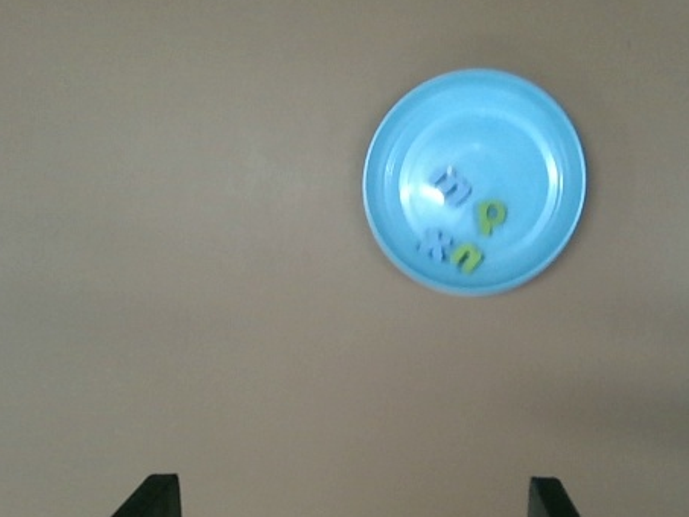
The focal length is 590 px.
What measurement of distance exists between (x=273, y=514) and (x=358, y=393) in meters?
0.16

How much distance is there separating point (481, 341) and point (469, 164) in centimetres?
16.6

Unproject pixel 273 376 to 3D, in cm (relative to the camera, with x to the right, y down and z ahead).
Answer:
(-7.1, 12.0, 60.0)

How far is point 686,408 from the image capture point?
1.661 ft

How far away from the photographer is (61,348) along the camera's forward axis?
2.154 ft

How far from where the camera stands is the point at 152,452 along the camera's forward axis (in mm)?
635

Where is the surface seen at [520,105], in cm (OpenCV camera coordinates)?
(15.8, -13.6, 52.0)

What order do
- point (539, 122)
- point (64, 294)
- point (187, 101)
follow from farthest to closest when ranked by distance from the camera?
1. point (64, 294)
2. point (187, 101)
3. point (539, 122)

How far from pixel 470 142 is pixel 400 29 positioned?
0.414 feet

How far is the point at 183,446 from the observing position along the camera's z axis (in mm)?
626

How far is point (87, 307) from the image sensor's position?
0.65m

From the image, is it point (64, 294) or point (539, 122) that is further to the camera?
point (64, 294)

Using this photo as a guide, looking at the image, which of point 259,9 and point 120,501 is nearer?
point 259,9

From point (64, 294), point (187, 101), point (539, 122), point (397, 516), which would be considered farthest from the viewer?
point (64, 294)

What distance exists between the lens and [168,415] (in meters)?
0.63

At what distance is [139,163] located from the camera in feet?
2.06

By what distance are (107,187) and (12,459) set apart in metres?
0.33

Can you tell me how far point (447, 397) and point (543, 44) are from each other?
0.34 m

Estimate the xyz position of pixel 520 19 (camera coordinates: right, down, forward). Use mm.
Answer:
(161, -218, 534)

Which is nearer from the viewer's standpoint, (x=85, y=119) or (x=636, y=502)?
(x=636, y=502)

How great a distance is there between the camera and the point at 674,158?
505mm

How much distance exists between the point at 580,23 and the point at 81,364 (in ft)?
1.99

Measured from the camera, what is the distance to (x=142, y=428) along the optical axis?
2.089 feet
